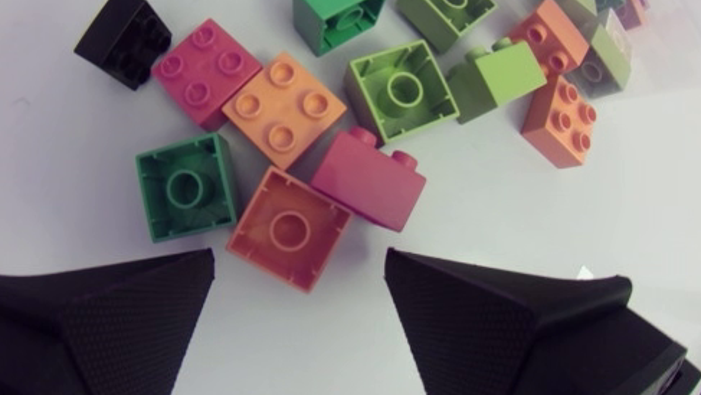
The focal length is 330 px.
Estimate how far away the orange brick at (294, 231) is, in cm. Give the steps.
Real span ~ 3.1 cm
Endpoints: (248, 207), (332, 252)
Span in the image = sqrt((332 - 248)**2 + (252 - 207)**2) = 95 px
Distance from the camera = focal length * real span / span in the image = 330 * 3.1 / 95 = 10.8 cm
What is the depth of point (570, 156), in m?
0.113
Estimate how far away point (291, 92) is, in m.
0.111
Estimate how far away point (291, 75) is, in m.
0.111
